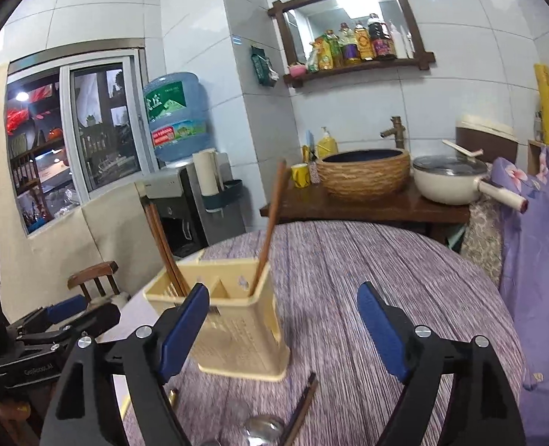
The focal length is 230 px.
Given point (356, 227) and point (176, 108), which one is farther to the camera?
point (176, 108)

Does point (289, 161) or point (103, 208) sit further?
point (289, 161)

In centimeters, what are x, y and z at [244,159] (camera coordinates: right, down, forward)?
(-12.9, -27.2, 95.6)

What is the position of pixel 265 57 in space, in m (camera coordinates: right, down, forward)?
(-0.051, -0.771, 0.867)

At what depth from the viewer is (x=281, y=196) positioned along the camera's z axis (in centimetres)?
23.1

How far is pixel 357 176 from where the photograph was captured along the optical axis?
0.704 meters

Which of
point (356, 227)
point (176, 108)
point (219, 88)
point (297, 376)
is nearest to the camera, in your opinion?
point (297, 376)

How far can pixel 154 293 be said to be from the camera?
23.6cm

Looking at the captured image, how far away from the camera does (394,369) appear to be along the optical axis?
6.3 cm

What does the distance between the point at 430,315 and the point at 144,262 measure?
1.131 meters

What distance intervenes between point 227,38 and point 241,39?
2.77 inches

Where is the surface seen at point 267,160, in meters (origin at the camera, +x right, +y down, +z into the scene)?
(-0.030, -0.275, 0.984)

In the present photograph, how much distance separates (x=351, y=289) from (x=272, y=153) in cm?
77.6

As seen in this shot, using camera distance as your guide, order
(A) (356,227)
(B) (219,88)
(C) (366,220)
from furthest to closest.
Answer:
(B) (219,88), (C) (366,220), (A) (356,227)

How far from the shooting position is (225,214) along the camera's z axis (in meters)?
0.995

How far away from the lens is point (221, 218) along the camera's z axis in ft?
3.199

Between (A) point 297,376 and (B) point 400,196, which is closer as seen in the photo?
(A) point 297,376

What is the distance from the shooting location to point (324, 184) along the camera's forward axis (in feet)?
2.783

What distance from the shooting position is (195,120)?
85.3cm

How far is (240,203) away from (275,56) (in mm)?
814

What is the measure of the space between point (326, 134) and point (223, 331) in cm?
106.6

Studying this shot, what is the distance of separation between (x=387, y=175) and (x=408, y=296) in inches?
18.88

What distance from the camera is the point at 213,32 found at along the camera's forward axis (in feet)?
2.422
